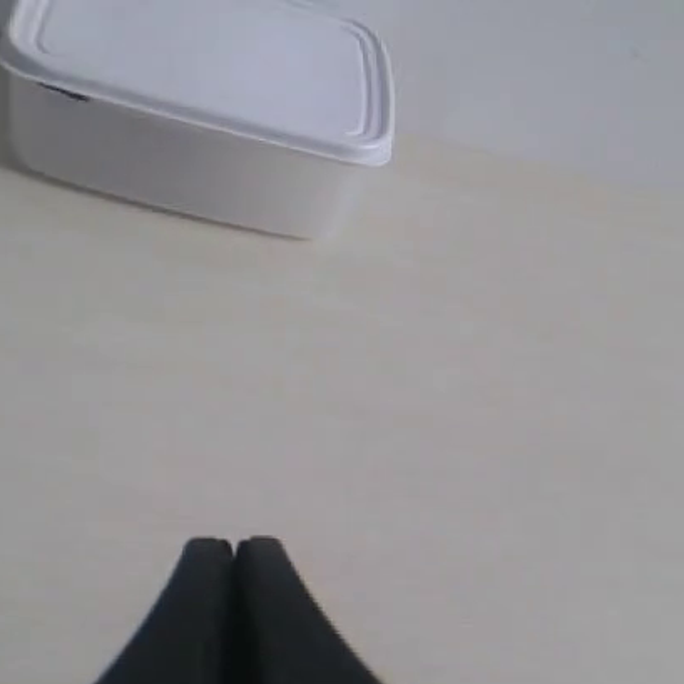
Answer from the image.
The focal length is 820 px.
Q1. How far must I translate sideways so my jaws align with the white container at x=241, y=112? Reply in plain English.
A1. For the white container at x=241, y=112: 0.9cm right.

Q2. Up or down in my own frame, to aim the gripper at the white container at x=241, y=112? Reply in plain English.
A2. Move the gripper up.

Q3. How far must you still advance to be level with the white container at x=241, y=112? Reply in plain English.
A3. Roughly 29.9cm ahead of the tips.

